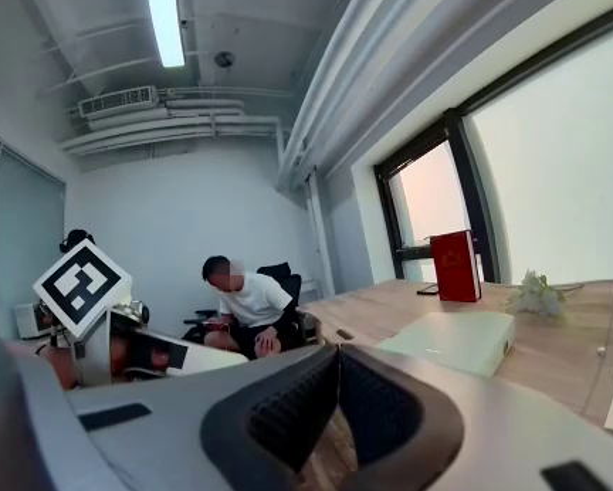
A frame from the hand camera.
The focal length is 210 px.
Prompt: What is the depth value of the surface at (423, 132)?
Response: 1.33 meters

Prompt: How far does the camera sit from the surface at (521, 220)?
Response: 0.84 meters

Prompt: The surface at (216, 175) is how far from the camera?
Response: 2.63 meters

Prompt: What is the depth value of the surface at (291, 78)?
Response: 2.36 meters

